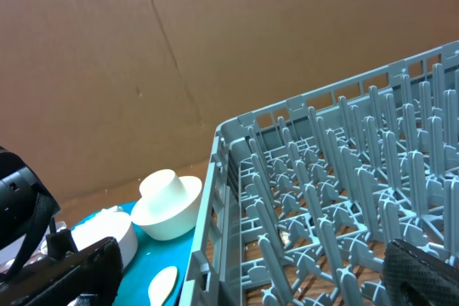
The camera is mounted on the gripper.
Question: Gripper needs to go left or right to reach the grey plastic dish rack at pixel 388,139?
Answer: Right for the grey plastic dish rack at pixel 388,139.

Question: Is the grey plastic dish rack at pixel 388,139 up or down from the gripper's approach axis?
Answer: For pointing at the grey plastic dish rack at pixel 388,139, the required vertical shift in the gripper frame is down.

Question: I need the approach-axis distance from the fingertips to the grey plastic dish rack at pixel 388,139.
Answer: 0.222 meters or so.

